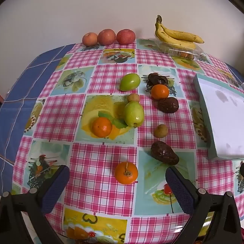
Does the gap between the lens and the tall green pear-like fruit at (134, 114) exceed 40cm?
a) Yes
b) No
b
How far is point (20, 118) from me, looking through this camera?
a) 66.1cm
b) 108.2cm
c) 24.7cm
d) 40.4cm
c
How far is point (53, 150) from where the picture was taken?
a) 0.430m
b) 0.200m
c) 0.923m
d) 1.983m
b
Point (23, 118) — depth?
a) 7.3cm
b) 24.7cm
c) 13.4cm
b
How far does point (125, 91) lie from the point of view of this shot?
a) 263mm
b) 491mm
a
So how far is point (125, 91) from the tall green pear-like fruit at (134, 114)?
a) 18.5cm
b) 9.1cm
b
